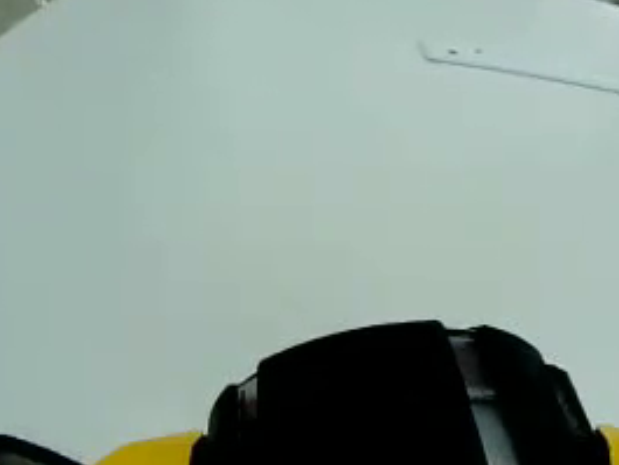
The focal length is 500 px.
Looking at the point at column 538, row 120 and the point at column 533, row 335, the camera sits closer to the point at column 533, row 335.
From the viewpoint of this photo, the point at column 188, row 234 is 24 cm away.
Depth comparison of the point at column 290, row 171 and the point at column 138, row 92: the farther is the point at column 138, row 92.
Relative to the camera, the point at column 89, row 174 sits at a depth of 28 cm.
